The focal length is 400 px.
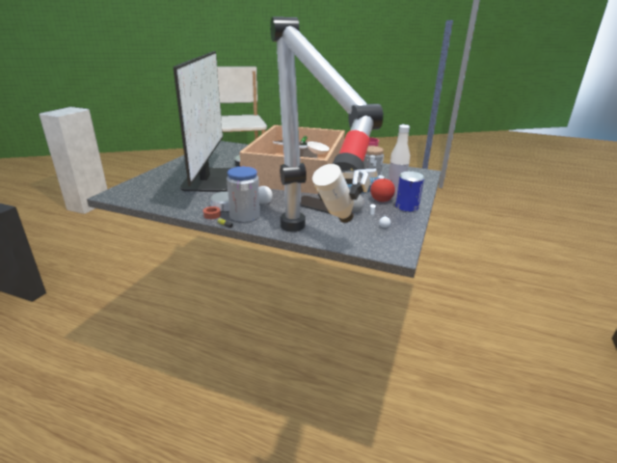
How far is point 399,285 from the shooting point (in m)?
2.09

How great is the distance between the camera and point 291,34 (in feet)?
3.09

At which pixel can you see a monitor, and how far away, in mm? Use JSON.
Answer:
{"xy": [200, 122], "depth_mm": 1265}

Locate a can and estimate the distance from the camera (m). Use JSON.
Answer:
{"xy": [409, 191], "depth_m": 1.204}

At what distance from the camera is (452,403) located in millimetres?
1448

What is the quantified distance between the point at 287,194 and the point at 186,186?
0.46 meters

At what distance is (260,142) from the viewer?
1.52m

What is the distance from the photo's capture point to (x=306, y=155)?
1646mm

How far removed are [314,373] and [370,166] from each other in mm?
821

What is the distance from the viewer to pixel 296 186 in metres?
1.06

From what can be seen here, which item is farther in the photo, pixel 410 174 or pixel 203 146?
pixel 203 146

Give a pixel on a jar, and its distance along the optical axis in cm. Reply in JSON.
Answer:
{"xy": [243, 194], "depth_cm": 110.5}

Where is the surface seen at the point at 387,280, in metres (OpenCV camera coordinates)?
(0.418, 0.259, 2.123)

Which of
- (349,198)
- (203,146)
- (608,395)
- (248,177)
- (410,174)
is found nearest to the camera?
(349,198)

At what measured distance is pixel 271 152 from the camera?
1.66 metres

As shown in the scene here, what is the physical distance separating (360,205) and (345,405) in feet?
2.42

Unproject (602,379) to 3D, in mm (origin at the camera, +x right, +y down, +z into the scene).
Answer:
(1149, 579, 1563)

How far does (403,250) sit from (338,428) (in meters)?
0.71

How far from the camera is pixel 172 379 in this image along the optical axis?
1514 mm

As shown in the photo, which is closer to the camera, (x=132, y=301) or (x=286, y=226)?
(x=286, y=226)

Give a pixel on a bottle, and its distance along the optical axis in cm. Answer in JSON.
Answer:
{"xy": [399, 157], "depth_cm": 127.7}
